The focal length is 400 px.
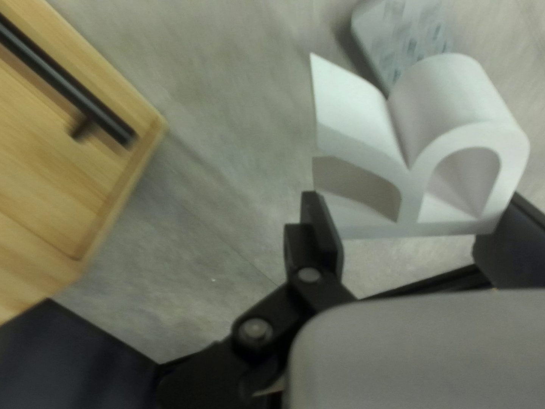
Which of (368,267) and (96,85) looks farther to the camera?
(368,267)

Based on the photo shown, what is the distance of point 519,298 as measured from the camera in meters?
0.087

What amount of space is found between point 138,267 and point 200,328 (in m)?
0.137

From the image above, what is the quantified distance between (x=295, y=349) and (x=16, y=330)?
703mm

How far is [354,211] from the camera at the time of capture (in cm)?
15.3

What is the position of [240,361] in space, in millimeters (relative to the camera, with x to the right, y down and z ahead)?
(-8, 39, 99)

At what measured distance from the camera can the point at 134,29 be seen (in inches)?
11.42

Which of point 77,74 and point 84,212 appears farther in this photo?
point 77,74

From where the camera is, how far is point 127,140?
0.817ft

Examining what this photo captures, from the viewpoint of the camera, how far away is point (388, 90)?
270 millimetres

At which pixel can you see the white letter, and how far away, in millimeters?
(458,98), 128 millimeters

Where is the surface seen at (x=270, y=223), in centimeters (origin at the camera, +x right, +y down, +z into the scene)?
(-0.2, 1.9, 40.7)

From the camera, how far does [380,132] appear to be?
0.436 ft

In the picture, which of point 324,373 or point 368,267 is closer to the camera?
point 324,373

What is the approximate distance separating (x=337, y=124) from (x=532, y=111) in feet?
0.786

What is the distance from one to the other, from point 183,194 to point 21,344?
1.467 feet

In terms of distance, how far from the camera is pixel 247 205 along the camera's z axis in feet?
1.293

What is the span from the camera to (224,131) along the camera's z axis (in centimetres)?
34.0
